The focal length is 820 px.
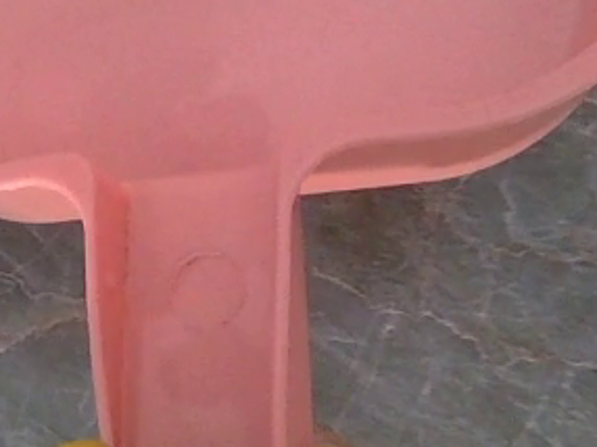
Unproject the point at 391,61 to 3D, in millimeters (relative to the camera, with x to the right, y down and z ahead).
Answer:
(15, -27, 136)

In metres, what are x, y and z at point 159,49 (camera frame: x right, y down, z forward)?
(-0.024, -0.031, 0.140)

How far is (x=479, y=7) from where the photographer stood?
0.448 ft

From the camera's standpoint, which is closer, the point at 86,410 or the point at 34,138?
the point at 34,138

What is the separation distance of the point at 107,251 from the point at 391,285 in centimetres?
8.7

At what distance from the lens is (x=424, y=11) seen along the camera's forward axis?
137 mm

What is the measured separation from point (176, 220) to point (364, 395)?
0.08 meters

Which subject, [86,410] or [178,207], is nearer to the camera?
[178,207]

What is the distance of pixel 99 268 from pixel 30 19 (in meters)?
0.07

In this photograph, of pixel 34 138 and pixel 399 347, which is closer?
pixel 34 138

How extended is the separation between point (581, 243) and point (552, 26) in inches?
2.34

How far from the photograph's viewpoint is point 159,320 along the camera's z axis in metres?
0.10

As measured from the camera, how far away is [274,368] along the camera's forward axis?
9.3 centimetres

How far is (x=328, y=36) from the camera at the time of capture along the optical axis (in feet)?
0.45

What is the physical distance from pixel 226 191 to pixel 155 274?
0.55 inches

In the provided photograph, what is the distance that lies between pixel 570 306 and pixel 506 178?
0.097ft

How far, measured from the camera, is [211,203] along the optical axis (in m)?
0.10

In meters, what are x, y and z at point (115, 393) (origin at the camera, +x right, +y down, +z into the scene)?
(-0.021, 0.020, 0.094)

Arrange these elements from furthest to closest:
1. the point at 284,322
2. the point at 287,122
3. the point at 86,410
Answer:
the point at 86,410 → the point at 287,122 → the point at 284,322

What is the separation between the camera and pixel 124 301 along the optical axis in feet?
0.33

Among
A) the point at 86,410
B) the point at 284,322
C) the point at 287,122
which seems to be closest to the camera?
the point at 284,322

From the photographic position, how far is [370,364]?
17.0 cm

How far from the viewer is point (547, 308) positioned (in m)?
0.17
